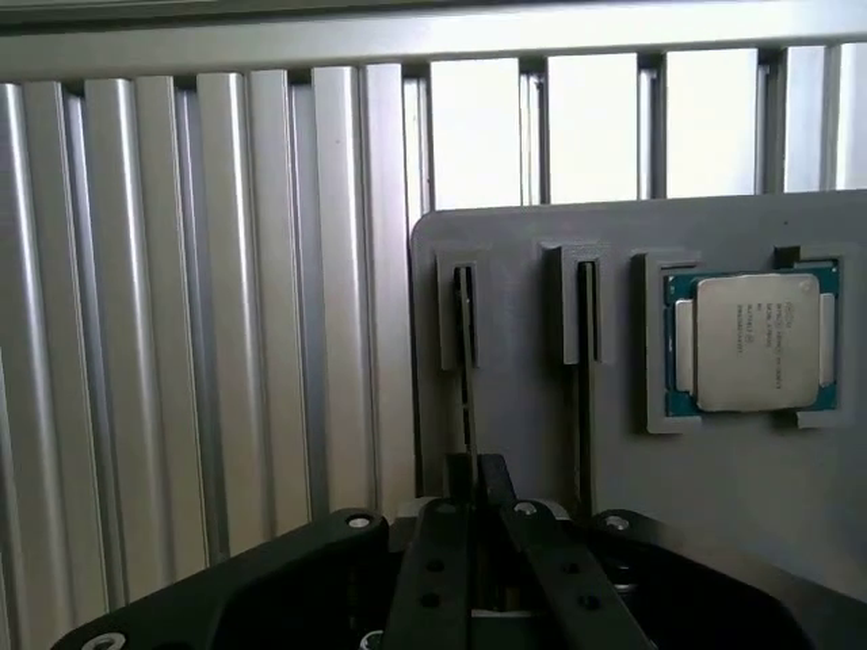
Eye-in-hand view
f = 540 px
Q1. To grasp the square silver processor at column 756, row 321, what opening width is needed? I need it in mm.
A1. 38 mm

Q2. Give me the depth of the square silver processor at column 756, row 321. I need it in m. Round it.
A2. 0.16 m

